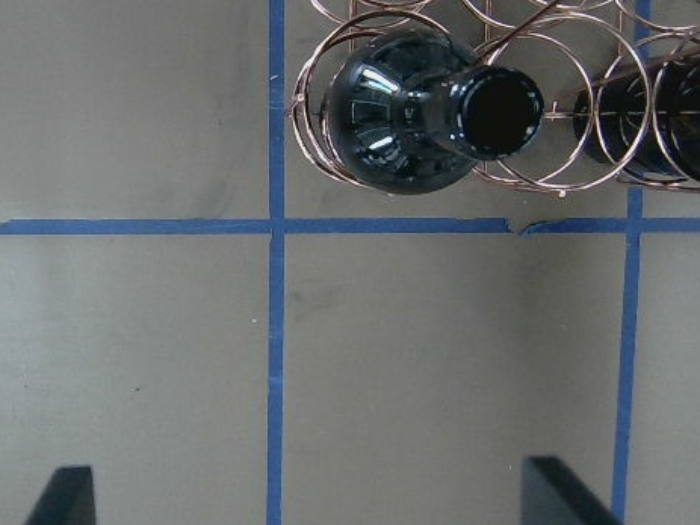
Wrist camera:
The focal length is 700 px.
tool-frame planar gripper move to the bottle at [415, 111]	1.9 in right, 3.5 in up.
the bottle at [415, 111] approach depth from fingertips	4.2 in.
